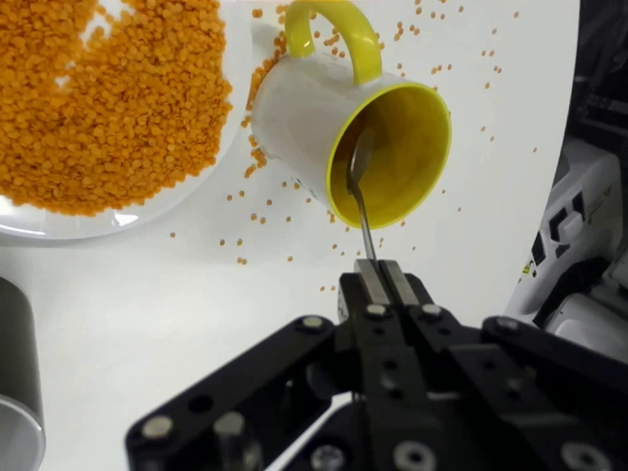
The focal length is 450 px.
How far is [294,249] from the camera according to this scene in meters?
0.364

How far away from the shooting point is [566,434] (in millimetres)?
78

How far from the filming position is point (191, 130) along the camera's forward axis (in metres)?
0.250

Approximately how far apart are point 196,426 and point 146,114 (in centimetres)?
19.7

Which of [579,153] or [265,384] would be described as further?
[579,153]

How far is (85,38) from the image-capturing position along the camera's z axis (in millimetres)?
212

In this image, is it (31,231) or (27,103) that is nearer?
(27,103)

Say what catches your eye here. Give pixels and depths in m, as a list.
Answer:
- plate [237,46]: 0.246 m

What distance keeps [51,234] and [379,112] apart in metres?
0.207

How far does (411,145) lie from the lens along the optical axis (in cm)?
27.1

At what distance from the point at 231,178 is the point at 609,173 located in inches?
65.34

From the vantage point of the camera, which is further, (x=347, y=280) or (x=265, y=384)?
(x=347, y=280)

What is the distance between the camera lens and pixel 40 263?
0.259 meters

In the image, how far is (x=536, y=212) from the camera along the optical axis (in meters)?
0.543

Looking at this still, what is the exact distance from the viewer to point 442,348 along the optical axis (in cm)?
10.8

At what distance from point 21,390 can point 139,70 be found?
0.163 m

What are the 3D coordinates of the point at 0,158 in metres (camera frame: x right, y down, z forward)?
(-0.154, -0.038, 0.212)

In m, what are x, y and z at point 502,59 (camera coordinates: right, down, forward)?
(0.157, -0.148, 0.386)
